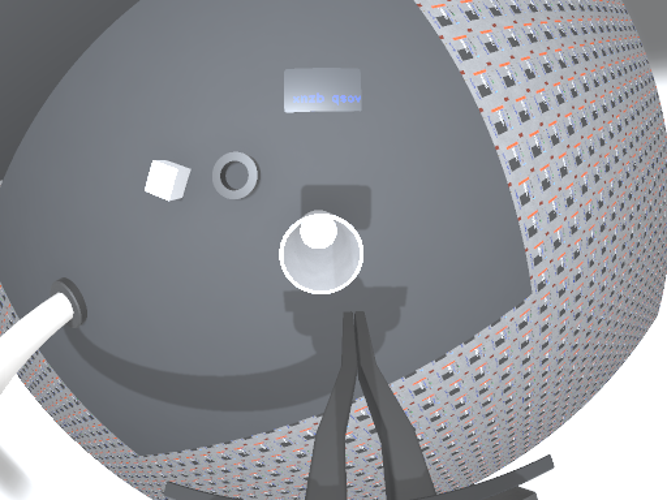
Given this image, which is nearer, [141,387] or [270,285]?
[270,285]

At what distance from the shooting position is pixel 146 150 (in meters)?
0.26

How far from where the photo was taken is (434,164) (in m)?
0.29

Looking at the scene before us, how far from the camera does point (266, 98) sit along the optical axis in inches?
10.19

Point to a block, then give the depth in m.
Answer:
[167,180], 0.240 m

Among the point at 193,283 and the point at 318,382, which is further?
the point at 318,382

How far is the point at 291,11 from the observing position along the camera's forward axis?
227 mm

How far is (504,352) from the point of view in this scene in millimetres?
1592

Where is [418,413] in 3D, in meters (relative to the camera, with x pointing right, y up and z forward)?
(0.638, -1.222, 1.677)

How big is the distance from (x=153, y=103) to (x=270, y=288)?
28.1cm

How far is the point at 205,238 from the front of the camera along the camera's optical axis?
11.71 inches

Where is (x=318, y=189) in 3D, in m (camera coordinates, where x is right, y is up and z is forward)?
(-0.017, 0.067, 0.293)

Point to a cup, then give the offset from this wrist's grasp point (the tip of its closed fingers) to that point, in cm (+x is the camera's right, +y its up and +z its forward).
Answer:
(321,253), offset (-2.3, 3.1, 16.9)

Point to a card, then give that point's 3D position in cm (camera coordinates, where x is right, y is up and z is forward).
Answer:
[322, 90], at (-1.2, 17.7, 26.1)

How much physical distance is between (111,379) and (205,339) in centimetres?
28.2

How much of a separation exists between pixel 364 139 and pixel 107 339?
1.661ft

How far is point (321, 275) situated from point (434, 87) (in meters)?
0.26

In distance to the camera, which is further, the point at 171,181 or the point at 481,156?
the point at 481,156

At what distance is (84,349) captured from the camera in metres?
0.33

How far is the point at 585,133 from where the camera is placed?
117.6cm
